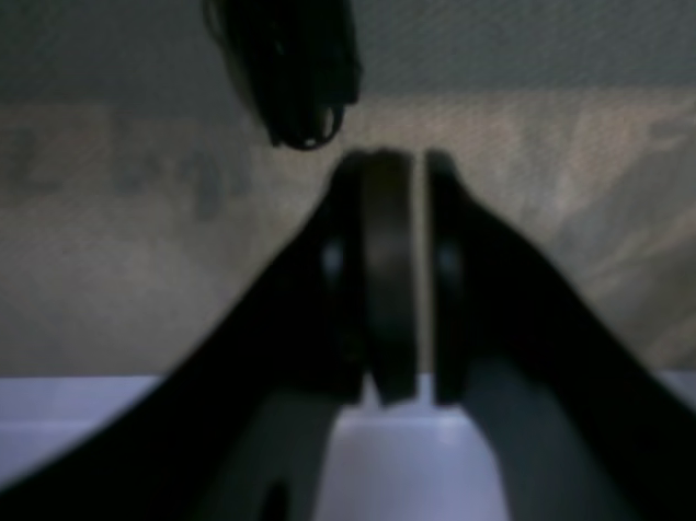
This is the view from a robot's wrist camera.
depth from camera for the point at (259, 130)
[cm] 70.1 cm.
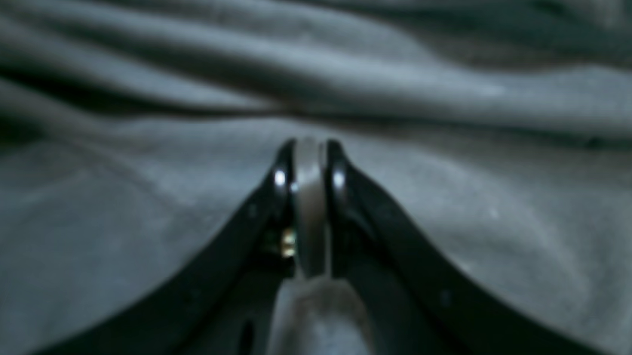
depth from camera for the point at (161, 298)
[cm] 5.6 cm.
